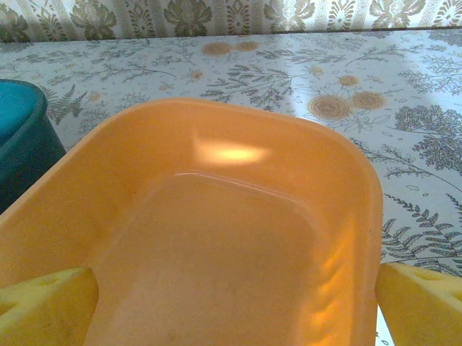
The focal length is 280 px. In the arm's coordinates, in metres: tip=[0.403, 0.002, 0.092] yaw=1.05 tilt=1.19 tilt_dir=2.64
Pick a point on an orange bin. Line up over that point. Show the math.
Orange bin: at (224, 223)
Where the gripper would land: (244, 336)
Gap right in the picture ≈ -0.011 m
Gap up in the picture ≈ 0.069 m
Picture right, in the arm's axes = (cos(yaw), sin(yaw)) = (cos(1.05), sin(1.05)) = (0.498, 0.867)
Picture up, in the arm's axes = (-sin(yaw), cos(yaw)) = (-0.867, 0.498)
Move = gap right * picture right + gap up * picture up = -0.011 * (0.498, 0.867) + 0.069 * (-0.867, 0.498) = (-0.065, 0.025) m
New position = tip + move = (0.403, 0.002) + (-0.065, 0.025) = (0.338, 0.027) m
Length of the move = sqrt((-0.065)^2 + 0.025^2) = 0.070 m
Lined up already (within 0.02 m)? 0.070 >= 0.02, so no
